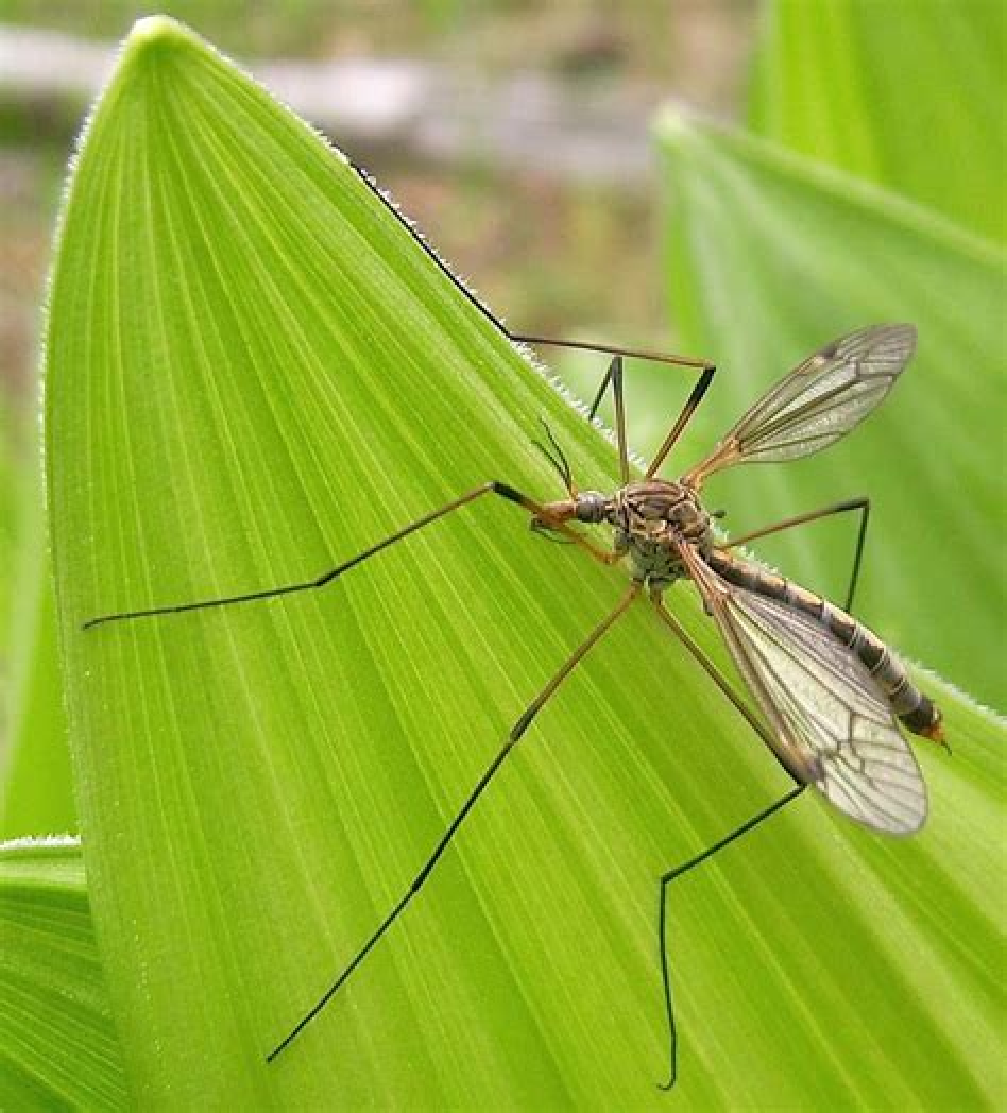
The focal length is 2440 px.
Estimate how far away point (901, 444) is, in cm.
12.7
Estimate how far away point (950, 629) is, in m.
0.126
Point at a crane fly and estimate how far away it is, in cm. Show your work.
Position in the image: (746, 604)
Opposite edges: (268, 1056), (912, 349)
Span in pixels = sqrt((912 - 268)^2 + (1056 - 349)^2) = 956 px
Real span: about 4.2 cm
Distance = focal length * real span / span in pixels = 2440 * 4.2 / 956 = 10.7 cm
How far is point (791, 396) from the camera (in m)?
0.123
